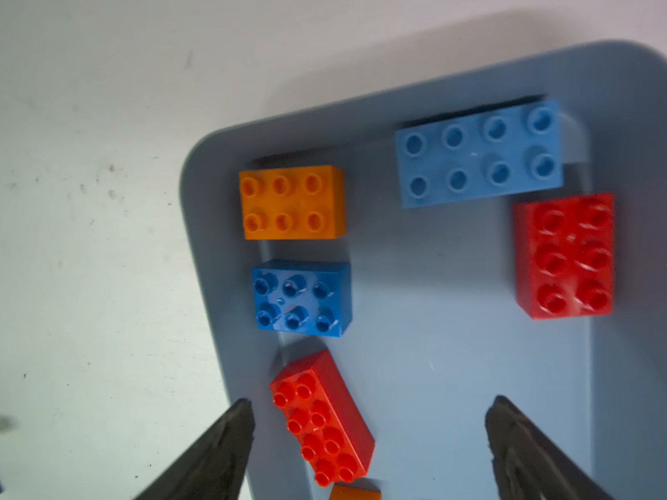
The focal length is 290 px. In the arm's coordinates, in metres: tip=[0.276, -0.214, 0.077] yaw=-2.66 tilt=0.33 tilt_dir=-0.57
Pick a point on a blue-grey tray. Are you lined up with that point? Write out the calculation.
Blue-grey tray: at (455, 330)
Going straight down, the gripper lands at: (393, 324)
Offset right in the image ≈ 0.033 m
Offset up in the image ≈ -0.001 m
Image right, in the arm's axes = (cos(yaw), sin(yaw)) = (cos(-2.66), sin(-2.66)) = (-0.886, -0.463)
Image up, in the arm's axes = (-sin(yaw), cos(yaw)) = (0.463, -0.886)
Move = offset right × image right + offset up × image up = 0.033 × (-0.886, -0.463) + (-0.001) × (0.463, -0.886) = (-0.030, -0.014) m
New position = tip + move = (0.276, -0.214) + (-0.030, -0.014) = (0.246, -0.228) m
Distance to move = √((-0.030)² + (-0.014)²) = 0.033 m
Lined up (within 0.02 m)? 0.033 ≥ 0.02, so no
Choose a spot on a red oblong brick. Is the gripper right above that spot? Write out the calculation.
Red oblong brick: at (322, 418)
Going straight down, the gripper lands at: (393, 324)
Offset right in the image ≈ -0.036 m
Offset up in the image ≈ -0.045 m
Image right, in the arm's axes = (cos(yaw), sin(yaw)) = (cos(-2.66), sin(-2.66)) = (-0.886, -0.463)
Image up, in the arm's axes = (-sin(yaw), cos(yaw)) = (0.463, -0.886)
Move = offset right × image right + offset up × image up = -0.036 × (-0.886, -0.463) + (-0.045) × (0.463, -0.886) = (0.011, 0.057) m
New position = tip + move = (0.276, -0.214) + (0.011, 0.057) = (0.287, -0.157) m
Distance to move = √(0.011² + 0.057²) = 0.058 m
Lined up (within 0.02 m)? 0.058 ≥ 0.02, so no
